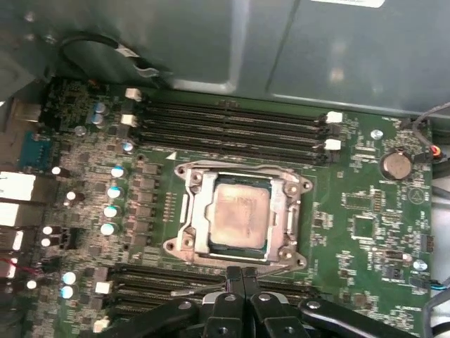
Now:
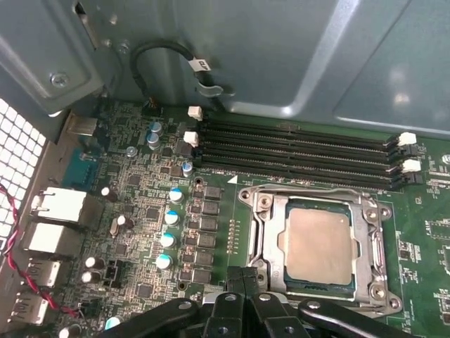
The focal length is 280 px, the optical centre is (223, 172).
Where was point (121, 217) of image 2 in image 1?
[71, 193]
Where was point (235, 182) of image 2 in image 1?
[173, 158]
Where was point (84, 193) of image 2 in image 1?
[34, 177]
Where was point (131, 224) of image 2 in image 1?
[82, 197]
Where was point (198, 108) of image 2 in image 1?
[135, 90]
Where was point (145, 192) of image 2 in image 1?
[94, 168]
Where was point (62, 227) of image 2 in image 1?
[17, 205]
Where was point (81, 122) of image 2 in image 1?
[26, 108]
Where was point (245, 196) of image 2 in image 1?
[181, 171]
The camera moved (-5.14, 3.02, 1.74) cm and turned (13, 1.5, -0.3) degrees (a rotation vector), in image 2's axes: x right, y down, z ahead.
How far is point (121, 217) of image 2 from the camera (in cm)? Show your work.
Match in image 1: (71, 193)
Lens distortion: small
Corrected for the turn = (71, 193) rotated by (-13, -1.5, 0.3) degrees = (54, 259)
Shift in x = 54 - 121 = -67 px
Pixels from centre = 54 - 223 = -169 px
Depth = (focal length * move right - pixels from centre * move ahead) / shift = (280 * (-5.14) - (-169) * 1.74) / (-67) = (-1439.2 - (-294.06)) / (-67) = -1145.14 / (-67) = 17.1 cm
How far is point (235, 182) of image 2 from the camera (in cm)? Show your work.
Match in image 1: (173, 158)
Lens distortion: small
Corrected for the turn = (173, 158) rotated by (-13, -1.5, 0.3) degrees = (164, 222)
Shift in x = 164 - 235 = -71 px
Pixels from centre = 164 - 223 = -59 px
Depth = (focal length * move right - pixels from centre * move ahead) / shift = (280 * (-5.14) - (-59) * 1.74) / (-71) = (-1439.2 - (-102.66)) / (-71) = -1336.54 / (-71) = 18.8 cm
